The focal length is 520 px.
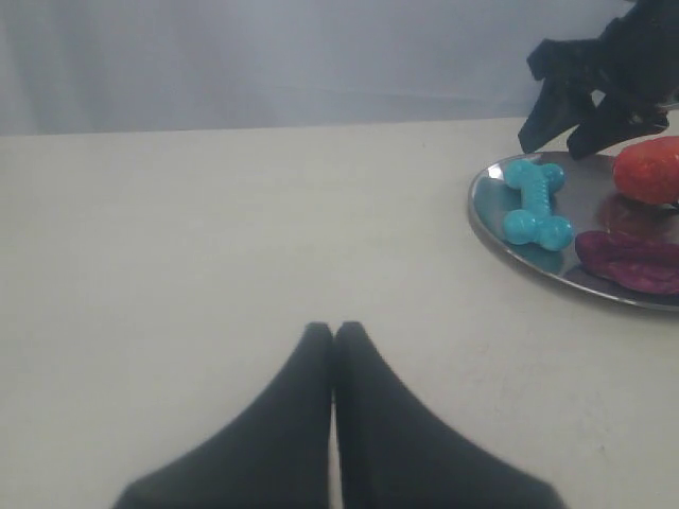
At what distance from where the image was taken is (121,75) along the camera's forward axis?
777 mm

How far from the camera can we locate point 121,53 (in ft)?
2.490

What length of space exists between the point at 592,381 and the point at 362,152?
36.1 centimetres

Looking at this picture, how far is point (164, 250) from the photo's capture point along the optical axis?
1.458 feet

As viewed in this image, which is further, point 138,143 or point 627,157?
point 138,143

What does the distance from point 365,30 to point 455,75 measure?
163 mm

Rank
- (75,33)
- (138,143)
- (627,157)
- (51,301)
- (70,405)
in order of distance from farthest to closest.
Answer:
(75,33) → (138,143) → (627,157) → (51,301) → (70,405)

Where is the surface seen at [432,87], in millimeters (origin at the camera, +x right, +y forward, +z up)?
(151, 832, 228)

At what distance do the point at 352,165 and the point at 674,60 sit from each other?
1.005 ft

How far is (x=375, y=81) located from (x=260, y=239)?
0.442m

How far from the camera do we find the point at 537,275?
0.414 meters

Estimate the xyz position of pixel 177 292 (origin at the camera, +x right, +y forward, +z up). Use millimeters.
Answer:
(-122, 400, -47)

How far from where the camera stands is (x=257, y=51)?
0.770 meters

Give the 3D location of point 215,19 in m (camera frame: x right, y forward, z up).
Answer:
(-0.173, 0.748, 0.301)

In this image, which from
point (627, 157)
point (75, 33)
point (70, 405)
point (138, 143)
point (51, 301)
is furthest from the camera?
point (75, 33)

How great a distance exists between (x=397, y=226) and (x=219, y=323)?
0.615 feet

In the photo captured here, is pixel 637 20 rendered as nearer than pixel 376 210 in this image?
Yes

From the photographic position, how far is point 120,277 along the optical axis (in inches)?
16.32

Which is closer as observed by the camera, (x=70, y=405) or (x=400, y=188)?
(x=70, y=405)

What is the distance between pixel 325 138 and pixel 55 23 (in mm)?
421

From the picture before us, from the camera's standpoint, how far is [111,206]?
1.663 feet

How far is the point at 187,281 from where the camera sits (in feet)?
1.346

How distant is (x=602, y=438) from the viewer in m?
0.295
